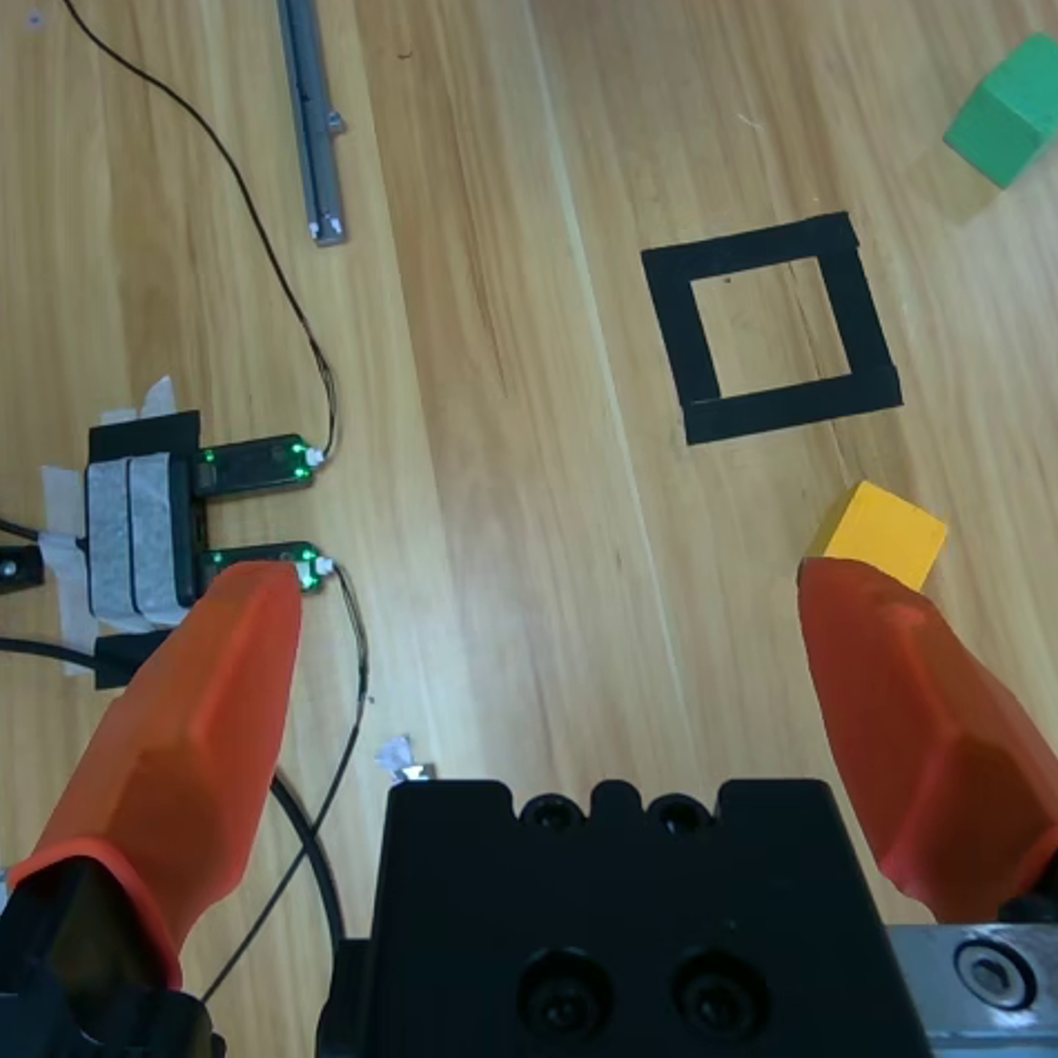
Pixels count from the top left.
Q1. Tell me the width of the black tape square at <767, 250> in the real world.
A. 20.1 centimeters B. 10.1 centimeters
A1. B

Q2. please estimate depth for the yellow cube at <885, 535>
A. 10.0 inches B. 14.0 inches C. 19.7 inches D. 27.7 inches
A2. B

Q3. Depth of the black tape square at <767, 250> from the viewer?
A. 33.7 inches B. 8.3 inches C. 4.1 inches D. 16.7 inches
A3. D

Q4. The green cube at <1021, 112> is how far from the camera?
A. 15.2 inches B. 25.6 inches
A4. A

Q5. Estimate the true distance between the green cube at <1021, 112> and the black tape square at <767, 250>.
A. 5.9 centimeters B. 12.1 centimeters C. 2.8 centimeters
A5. B

